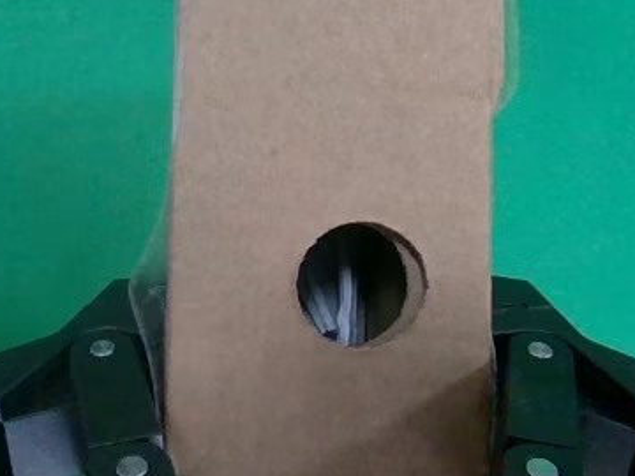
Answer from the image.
Straight-line distance, the surface at (249, 388) to the surface at (64, 43): 0.29 metres.
Looking through the camera, the surface at (249, 388) is about 0.12 metres away.
Seen from the camera, the surface at (108, 16) lies at a depth of 0.36 metres.
